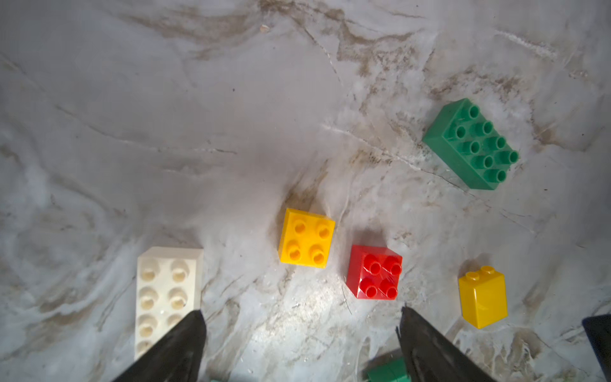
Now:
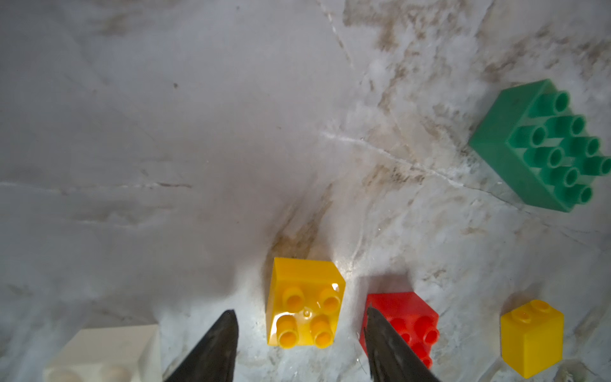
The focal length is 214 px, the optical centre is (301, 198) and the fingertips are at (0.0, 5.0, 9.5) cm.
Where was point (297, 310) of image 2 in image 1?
[301, 235]
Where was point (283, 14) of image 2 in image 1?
[300, 53]
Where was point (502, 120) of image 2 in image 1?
[441, 123]
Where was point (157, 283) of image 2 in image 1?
[206, 218]
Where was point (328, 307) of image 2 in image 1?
[323, 237]
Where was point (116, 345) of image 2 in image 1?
[177, 256]
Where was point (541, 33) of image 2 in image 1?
[467, 71]
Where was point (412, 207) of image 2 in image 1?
[384, 182]
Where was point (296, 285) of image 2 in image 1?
[301, 218]
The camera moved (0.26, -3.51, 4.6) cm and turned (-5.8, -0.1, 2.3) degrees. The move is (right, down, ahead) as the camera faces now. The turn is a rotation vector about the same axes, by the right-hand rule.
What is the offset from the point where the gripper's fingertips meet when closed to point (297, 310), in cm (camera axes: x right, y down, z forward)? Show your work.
Same point in image 1: (301, 235)
Lens distortion: small
Corrected for the turn = (301, 235) rotated by (5.8, 0.1, -2.3) degrees = (302, 213)
Shift in y = 213 − 310 = -97 px
Pixels from centre = 213 − 198 = 15 px
Depth = (focal length × move down − pixels from centre × move ahead) ÷ shift = (214 × (-3.51) − 15 × 4.6) ÷ (-97) = (-751.14 − 69) ÷ (-97) = -820.14 ÷ (-97) = 8.5 cm
Right of the camera ≈ -0.2 cm
Down from the camera ≈ 4.1 cm
From the fingertips = (right, down, depth) − fingertips = (-0.2, 4.1, 8.5) − (0.0, 5.0, 9.5) = (-0.2, -0.9, -1.0) cm
Between the fingers? maybe
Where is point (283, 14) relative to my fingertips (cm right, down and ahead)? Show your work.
Same point in image 1: (300, 53)
Lens distortion: small
Corrected for the turn = (300, 53) rotated by (5.8, 0.1, -2.3) degrees = (294, 19)
Shift in x = 294 − 283 = 11 px
Pixels from centre = 294 − 301 = -7 px
Depth = (focal length × move right − pixels from centre × move ahead) ÷ shift = (214 × 0.26 − (-7) × 4.6) ÷ 11 = (55.64 − (-32.2)) ÷ 11 = 87.84 ÷ 11 = 8.0 cm
Right of the camera ≈ -0.7 cm
Down from the camera ≈ -6.4 cm
From the fingertips = (right, down, depth) − fingertips = (-0.7, -6.4, 8.0) − (0.0, 5.0, 9.5) = (-0.7, -11.4, -1.5) cm
Between the fingers? no
